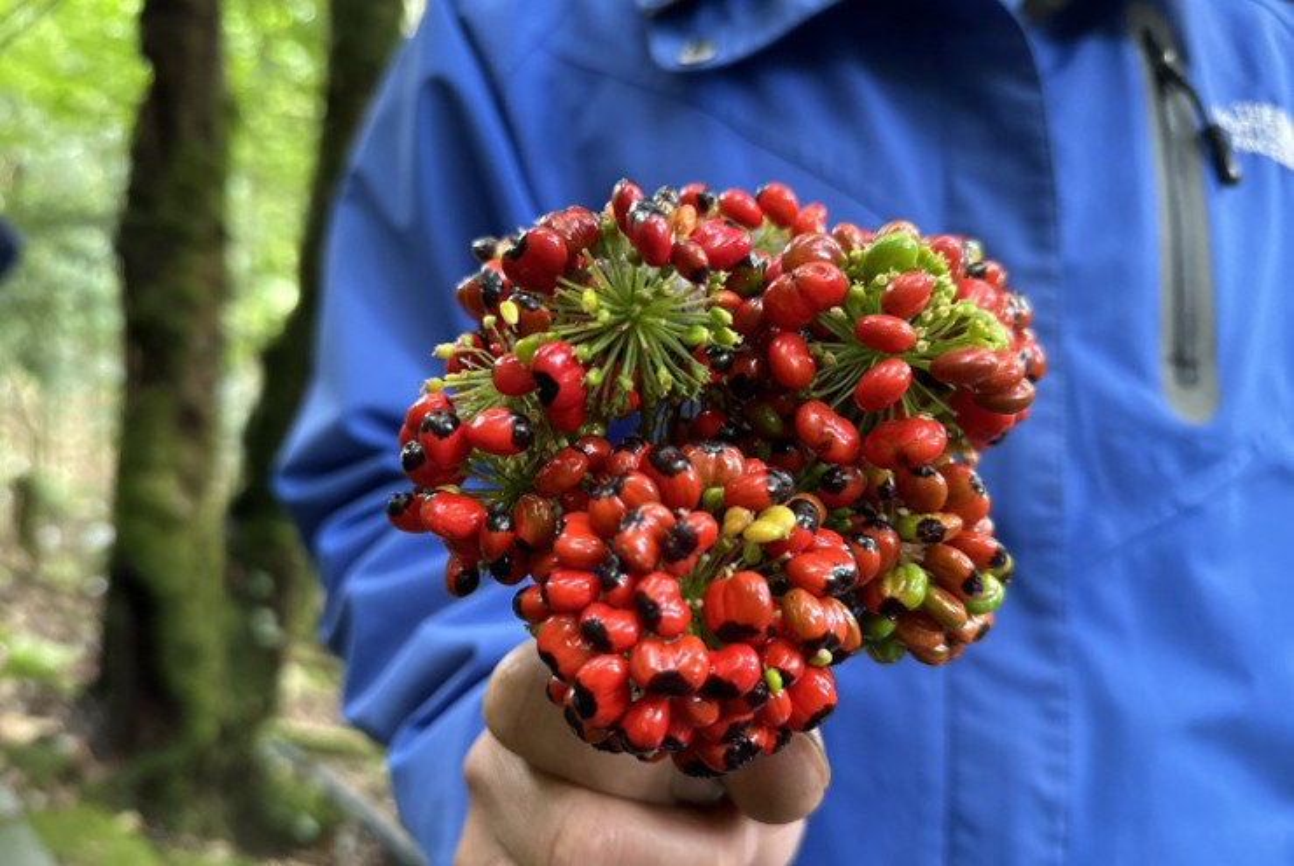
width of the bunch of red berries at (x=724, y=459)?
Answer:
Maybe 14.4cm.
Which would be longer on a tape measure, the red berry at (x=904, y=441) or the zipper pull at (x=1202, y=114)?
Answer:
It's the zipper pull.
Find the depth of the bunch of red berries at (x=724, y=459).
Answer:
Around 32.0cm.
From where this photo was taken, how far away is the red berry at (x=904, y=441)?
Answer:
That's 32.8cm.
